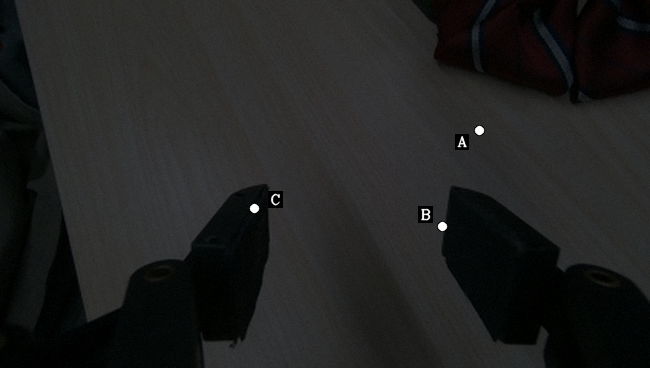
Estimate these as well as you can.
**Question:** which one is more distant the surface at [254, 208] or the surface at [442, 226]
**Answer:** the surface at [442, 226]

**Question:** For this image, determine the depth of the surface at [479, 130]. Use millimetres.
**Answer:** 167 millimetres

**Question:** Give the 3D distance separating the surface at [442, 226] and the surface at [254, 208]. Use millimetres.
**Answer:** 99 millimetres

